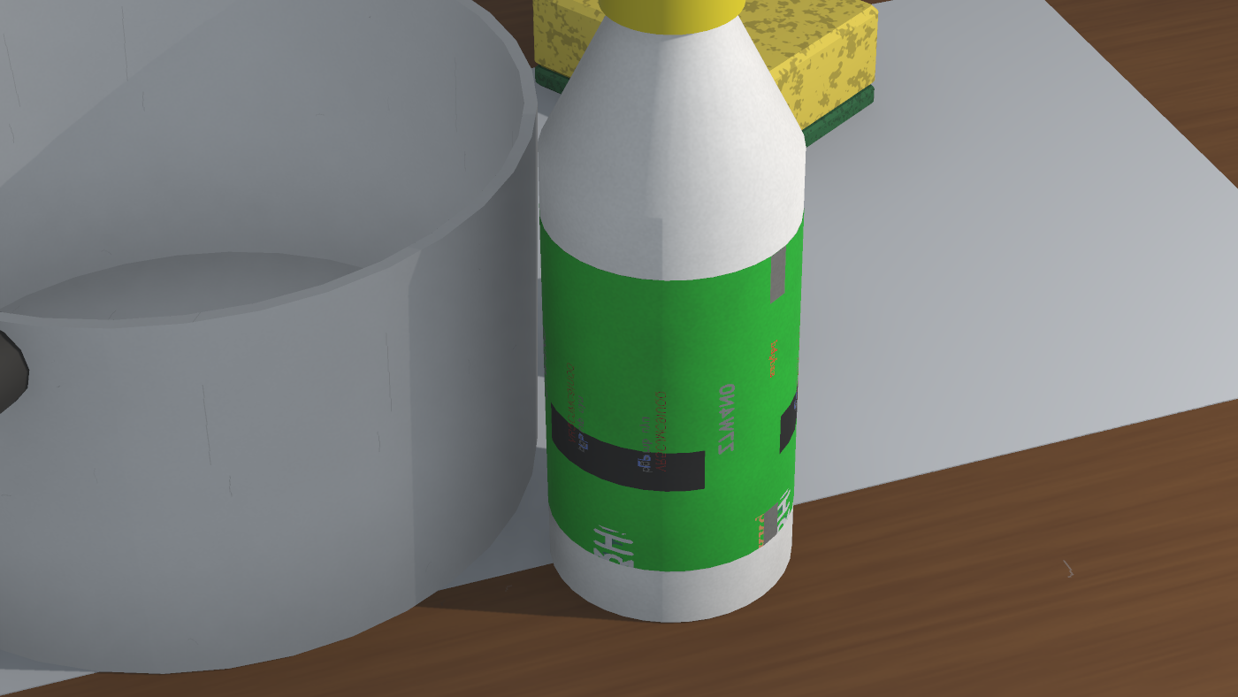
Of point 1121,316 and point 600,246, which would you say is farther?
point 1121,316

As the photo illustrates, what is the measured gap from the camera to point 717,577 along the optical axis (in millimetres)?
614

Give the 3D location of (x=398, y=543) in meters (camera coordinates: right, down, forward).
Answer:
(-0.049, 0.043, 0.610)

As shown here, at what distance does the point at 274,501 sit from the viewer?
1.916ft

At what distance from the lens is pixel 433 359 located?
0.591 metres

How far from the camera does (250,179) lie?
723 millimetres

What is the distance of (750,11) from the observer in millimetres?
783

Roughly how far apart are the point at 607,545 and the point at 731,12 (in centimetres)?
12.9

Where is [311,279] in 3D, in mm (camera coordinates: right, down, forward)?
(-81, -18, 725)

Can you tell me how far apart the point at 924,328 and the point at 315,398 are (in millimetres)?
199

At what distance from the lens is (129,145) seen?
2.340 feet

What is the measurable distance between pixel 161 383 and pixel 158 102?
0.550 ft

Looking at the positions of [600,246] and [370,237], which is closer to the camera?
[600,246]

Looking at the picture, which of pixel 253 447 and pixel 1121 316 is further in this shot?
pixel 1121 316

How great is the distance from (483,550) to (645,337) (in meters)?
0.090

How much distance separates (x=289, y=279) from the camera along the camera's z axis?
725 millimetres

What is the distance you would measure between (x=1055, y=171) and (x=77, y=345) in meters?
0.323

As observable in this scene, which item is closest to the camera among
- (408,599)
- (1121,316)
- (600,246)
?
(600,246)

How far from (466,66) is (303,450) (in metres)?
0.128

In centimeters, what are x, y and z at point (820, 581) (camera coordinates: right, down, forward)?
(4.6, 5.3, 63.1)

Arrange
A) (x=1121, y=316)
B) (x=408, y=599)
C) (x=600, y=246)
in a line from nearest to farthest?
(x=600, y=246) < (x=408, y=599) < (x=1121, y=316)

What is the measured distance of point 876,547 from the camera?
2.102 feet

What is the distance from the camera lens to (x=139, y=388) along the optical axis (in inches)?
22.01
